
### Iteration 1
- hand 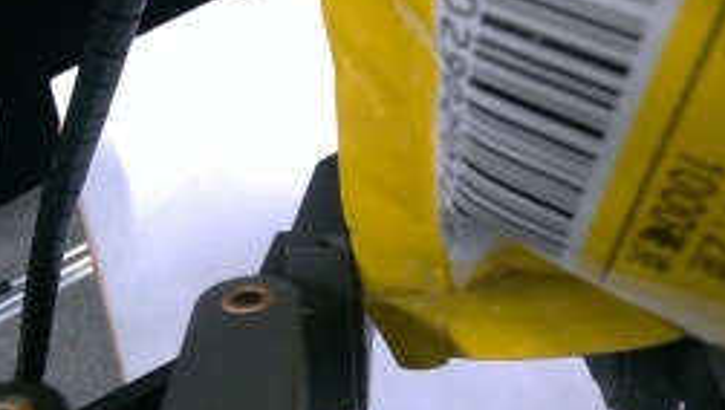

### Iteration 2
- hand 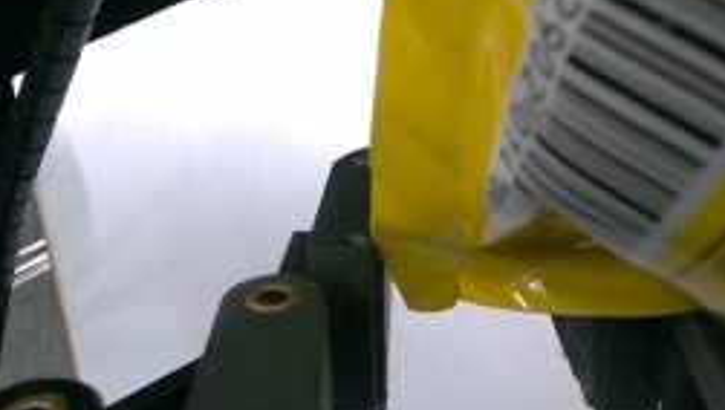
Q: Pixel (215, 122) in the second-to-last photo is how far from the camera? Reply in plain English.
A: Looks like 32.5 centimetres.
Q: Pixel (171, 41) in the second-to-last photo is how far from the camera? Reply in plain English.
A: Maybe 38.6 centimetres.
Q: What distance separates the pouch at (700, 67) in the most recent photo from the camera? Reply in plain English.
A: Approximately 4.4 centimetres.
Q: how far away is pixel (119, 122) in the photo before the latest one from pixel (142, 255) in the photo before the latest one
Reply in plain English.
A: I get 10.1 centimetres.
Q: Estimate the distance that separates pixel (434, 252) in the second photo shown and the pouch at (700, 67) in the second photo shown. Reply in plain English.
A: Roughly 4.3 centimetres.
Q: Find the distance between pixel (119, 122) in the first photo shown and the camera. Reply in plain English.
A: Its depth is about 34.8 centimetres.
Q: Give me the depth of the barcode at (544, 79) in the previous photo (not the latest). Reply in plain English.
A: 4.9 centimetres or so.
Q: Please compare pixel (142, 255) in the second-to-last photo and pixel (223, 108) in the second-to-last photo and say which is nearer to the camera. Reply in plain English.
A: It's pixel (142, 255) in the second-to-last photo.
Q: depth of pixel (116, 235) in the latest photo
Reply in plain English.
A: The camera is 28.7 centimetres from pixel (116, 235) in the latest photo.
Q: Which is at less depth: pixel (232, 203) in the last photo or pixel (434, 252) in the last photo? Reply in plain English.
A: It looks like pixel (434, 252) in the last photo is nearer.
